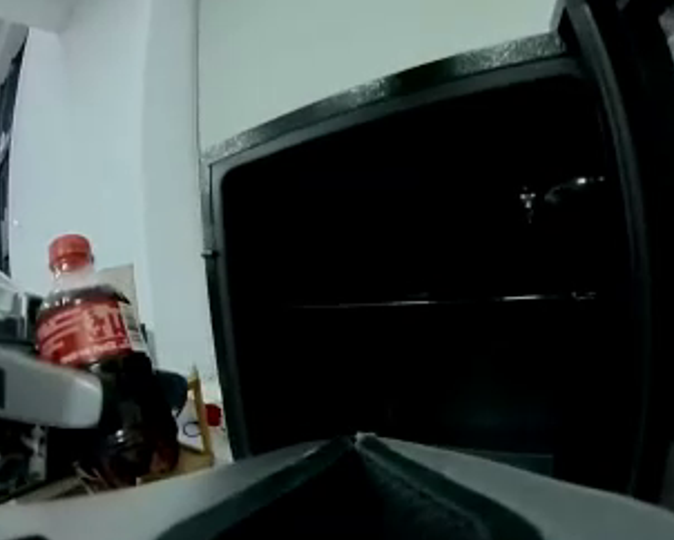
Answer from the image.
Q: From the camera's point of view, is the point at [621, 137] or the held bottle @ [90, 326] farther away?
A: the held bottle @ [90, 326]
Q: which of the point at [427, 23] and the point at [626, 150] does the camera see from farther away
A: the point at [427, 23]
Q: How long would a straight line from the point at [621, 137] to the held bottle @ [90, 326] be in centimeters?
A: 29.8cm
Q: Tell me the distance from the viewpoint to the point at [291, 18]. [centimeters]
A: 99.8cm
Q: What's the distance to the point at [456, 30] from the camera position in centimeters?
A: 75.2cm
